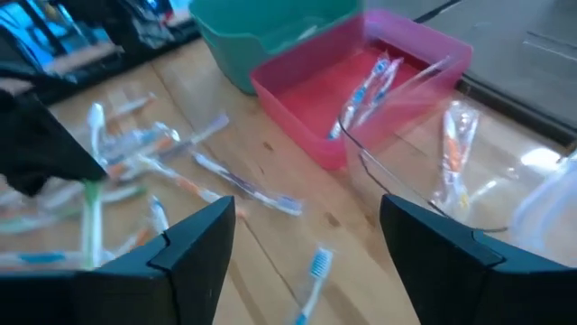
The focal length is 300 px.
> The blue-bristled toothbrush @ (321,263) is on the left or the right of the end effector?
Hmm, right.
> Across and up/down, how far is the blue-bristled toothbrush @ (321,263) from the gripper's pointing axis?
It's 2.3 centimetres to the right and 14.2 centimetres down.
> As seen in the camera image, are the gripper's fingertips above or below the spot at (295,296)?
In the camera image, the gripper's fingertips are above the spot at (295,296).
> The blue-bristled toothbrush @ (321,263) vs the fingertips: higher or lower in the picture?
In the picture, the blue-bristled toothbrush @ (321,263) appears lower than the fingertips.
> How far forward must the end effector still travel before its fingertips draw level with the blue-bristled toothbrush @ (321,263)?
Something like 14.1 centimetres.
